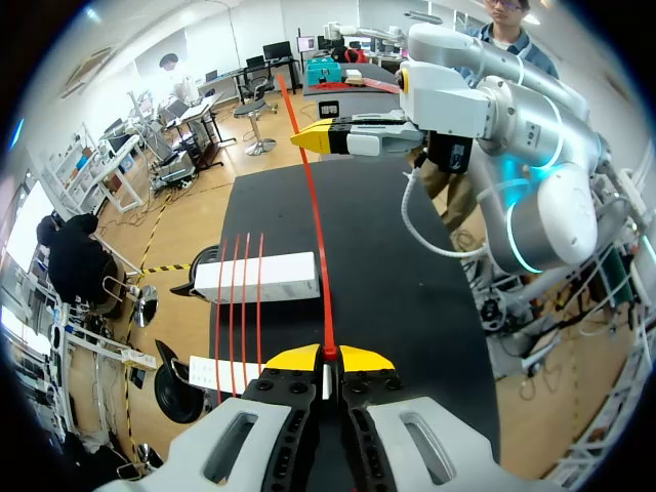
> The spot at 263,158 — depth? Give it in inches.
85.7 inches
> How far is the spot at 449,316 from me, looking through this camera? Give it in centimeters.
46.3 centimeters
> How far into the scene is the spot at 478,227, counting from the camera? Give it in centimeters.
160.1 centimeters
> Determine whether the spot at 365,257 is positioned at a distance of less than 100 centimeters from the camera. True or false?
true
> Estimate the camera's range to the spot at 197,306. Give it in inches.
51.4 inches
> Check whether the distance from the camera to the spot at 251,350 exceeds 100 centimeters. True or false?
false
